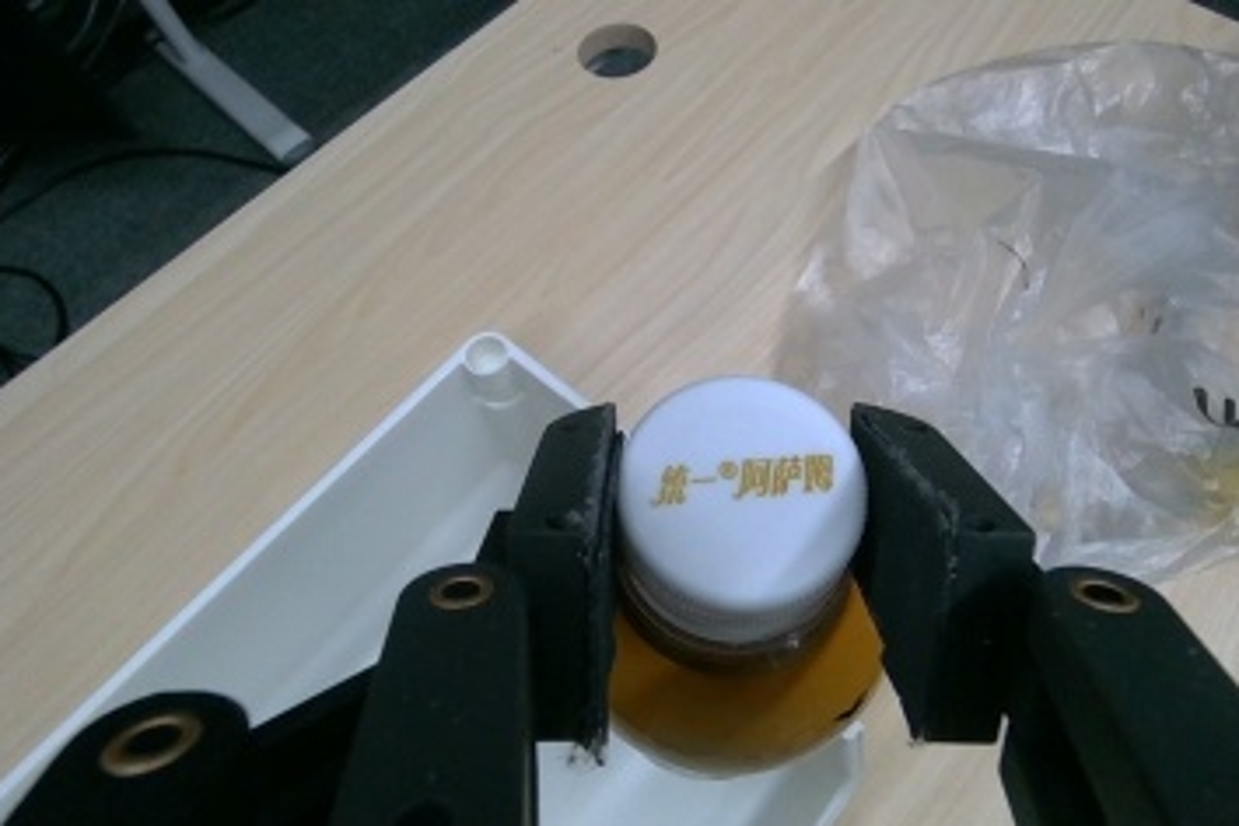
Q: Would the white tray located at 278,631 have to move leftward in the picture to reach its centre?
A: no
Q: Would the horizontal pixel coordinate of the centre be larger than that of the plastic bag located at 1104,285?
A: no
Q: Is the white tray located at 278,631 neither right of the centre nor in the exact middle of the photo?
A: yes
